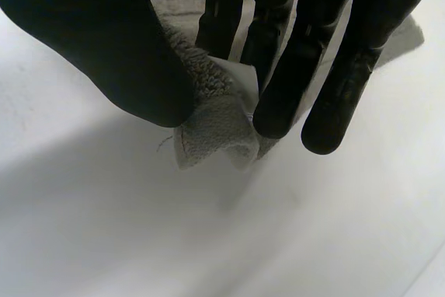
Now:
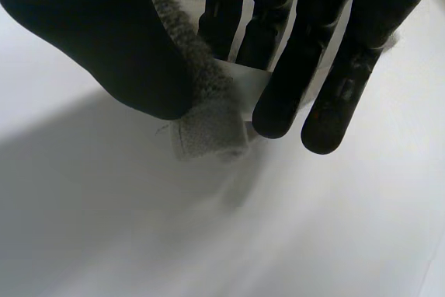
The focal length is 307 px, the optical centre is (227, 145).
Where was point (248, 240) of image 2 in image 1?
[336, 152]
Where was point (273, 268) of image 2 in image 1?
[352, 175]
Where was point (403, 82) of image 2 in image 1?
out of view
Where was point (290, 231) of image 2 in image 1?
[366, 153]
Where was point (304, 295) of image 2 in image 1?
[371, 199]
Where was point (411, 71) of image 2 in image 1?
out of view
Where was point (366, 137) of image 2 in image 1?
[432, 97]
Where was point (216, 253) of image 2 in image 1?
[314, 155]
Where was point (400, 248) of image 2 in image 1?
out of view
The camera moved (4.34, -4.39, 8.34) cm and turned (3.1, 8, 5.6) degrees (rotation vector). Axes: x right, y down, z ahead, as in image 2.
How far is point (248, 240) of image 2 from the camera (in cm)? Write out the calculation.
Match in image 1: (336, 152)
Lens distortion: small
Corrected for the turn = (336, 152) rotated by (-3.1, -8, -5.6) degrees = (291, 160)
Disparity in y = 160 - 240 = -80 px
Pixels from centre = 160 - 145 = 15 px
Depth = (focal length * move down - pixels from centre * move ahead) / disparity = (307 * (-4.39) - 15 * 8.34) / (-80) = (-1347.73 - 125.1) / (-80) = -1472.83 / (-80) = 18.4 cm
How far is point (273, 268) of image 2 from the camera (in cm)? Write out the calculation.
Match in image 1: (352, 175)
Lens distortion: small
Corrected for the turn = (352, 175) rotated by (-3.1, -8, -5.6) degrees = (308, 180)
Disparity in y = 180 - 268 = -88 px
Pixels from centre = 180 - 145 = 35 px
Depth = (focal length * move down - pixels from centre * move ahead) / disparity = (307 * (-4.39) - 35 * 8.34) / (-88) = (-1347.73 - 291.9) / (-88) = -1639.63 / (-88) = 18.6 cm
